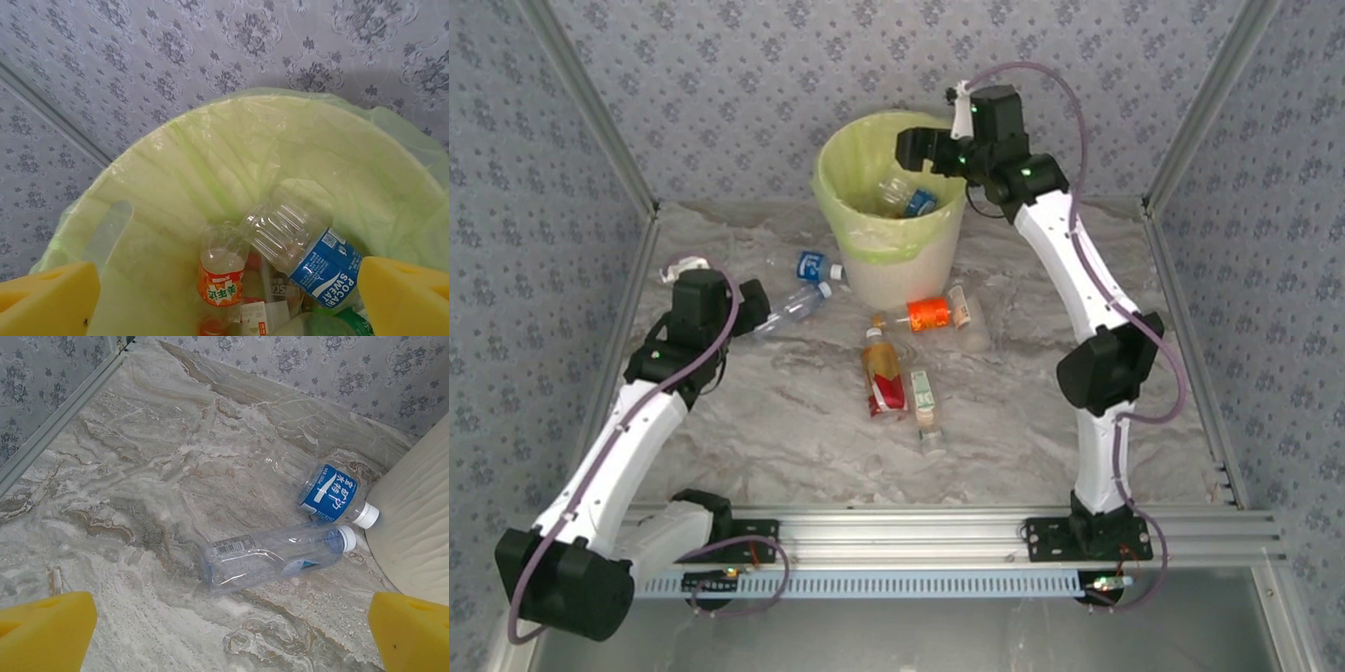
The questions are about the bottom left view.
The surface at (387, 599) and the bin wall located at (415, 532): which one is nearer to the camera?

the surface at (387, 599)

Who is nearer to the camera, the blue-labelled bottle located at (329, 493) or the surface at (287, 451)?

the blue-labelled bottle located at (329, 493)

Which one is closer up, the surface at (90, 464) or the surface at (313, 407)?

the surface at (90, 464)

The surface at (191, 447) and the surface at (333, 487): which is further from the camera?

the surface at (191, 447)

